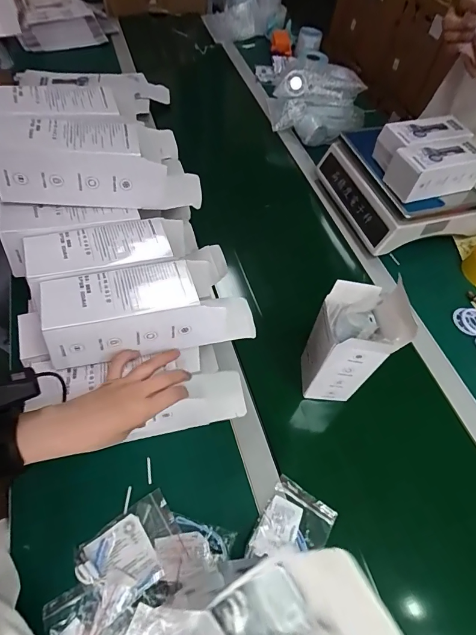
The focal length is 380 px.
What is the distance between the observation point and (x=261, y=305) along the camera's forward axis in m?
1.083

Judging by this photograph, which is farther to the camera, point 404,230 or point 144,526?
point 404,230

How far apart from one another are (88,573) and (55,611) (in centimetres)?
4.6

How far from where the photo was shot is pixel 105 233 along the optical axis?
459 millimetres

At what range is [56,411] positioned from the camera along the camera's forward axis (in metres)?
0.368

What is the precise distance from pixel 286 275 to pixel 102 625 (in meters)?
0.805

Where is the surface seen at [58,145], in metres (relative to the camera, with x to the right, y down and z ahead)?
(-0.209, -0.200, 0.438)

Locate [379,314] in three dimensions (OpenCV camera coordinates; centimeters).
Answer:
(18.5, -0.4, 48.8)

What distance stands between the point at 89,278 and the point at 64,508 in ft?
0.989

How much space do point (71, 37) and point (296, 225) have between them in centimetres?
95.4

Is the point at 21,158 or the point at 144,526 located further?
the point at 144,526

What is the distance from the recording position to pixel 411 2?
135.2 cm

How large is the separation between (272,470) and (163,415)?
182mm

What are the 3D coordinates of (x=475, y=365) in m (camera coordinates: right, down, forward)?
(0.409, 0.082, 0.639)

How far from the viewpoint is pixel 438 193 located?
690mm

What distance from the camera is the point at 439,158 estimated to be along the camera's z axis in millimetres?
648

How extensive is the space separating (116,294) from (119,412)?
0.126 metres

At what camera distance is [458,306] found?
0.700 meters

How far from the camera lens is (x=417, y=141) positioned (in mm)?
672

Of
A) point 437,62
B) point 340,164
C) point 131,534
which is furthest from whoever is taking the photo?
point 437,62

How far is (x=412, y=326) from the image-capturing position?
42.7 centimetres

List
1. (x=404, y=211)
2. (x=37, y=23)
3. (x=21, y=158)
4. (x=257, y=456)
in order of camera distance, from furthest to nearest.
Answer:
(x=37, y=23)
(x=404, y=211)
(x=257, y=456)
(x=21, y=158)

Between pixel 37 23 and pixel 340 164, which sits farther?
pixel 37 23
